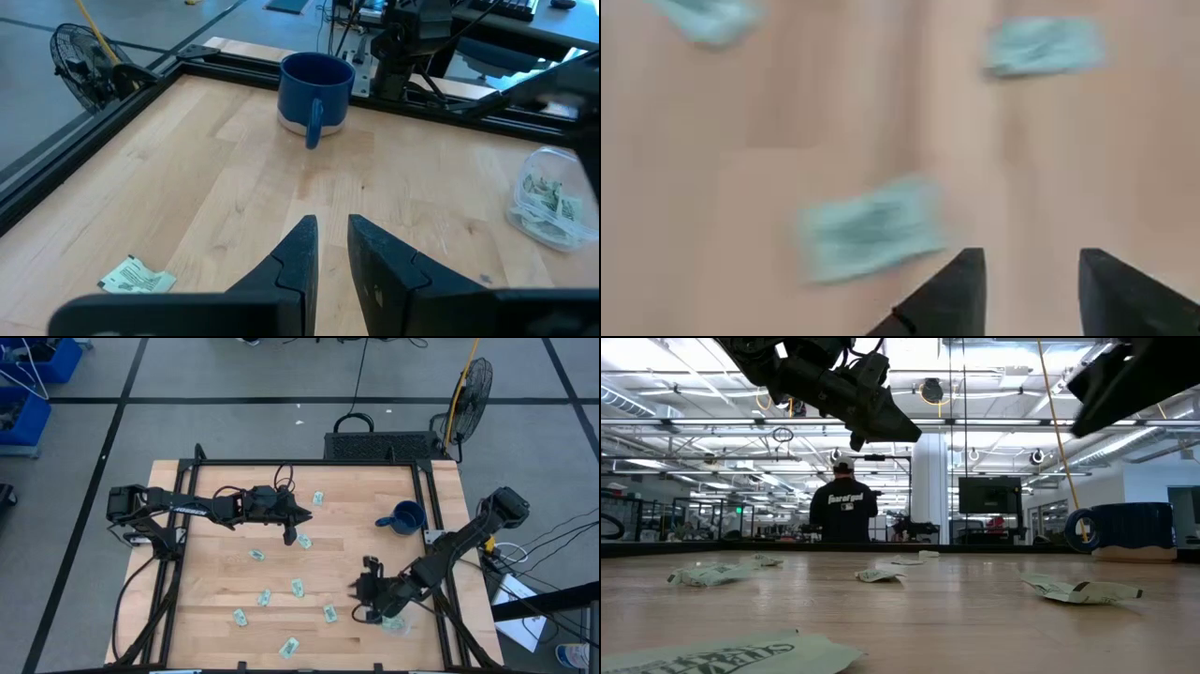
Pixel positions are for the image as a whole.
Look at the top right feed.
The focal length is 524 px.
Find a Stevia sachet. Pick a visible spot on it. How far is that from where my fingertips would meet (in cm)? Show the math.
Where the fingertips would meet: at (1028, 269), depth ≈ 10.9 cm
Stevia sachet: at (869, 228), depth ≈ 22.7 cm
Ahead = object depth − fingertip depth = 22.7 − 10.9 = 11.8 cm
Right of the fingertips ≈ -5.7 cm
Down from the fingertips ≈ 0.2 cm
Distance = √(ahead² + right² + down²) = √(11.8² + (-5.7)² + 0.2²) = 13.1 cm
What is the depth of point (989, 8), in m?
0.283
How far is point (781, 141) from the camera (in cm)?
24.3
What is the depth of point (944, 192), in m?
0.237
